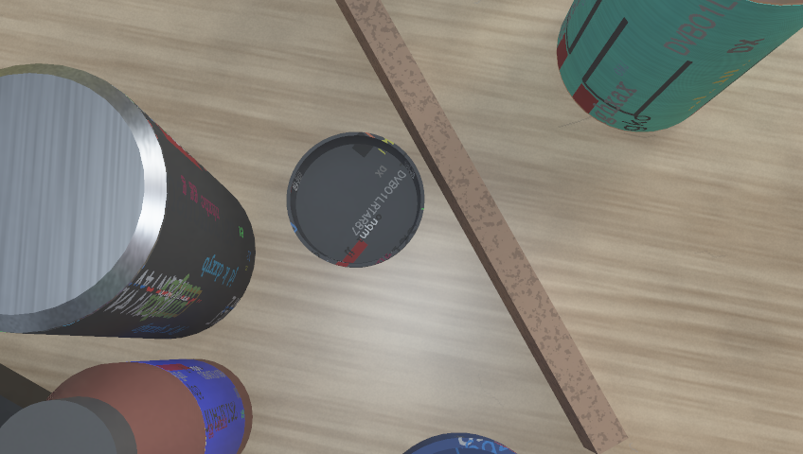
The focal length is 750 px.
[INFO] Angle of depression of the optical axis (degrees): 81
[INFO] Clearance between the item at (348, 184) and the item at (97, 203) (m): 0.015
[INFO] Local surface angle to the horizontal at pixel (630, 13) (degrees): 90
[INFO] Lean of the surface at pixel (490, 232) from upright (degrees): 90
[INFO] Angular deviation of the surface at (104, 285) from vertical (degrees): 45
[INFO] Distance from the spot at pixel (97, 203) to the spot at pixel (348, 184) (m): 0.133
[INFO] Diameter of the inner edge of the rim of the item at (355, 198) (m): 0.050
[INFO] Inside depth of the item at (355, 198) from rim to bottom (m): 0.008
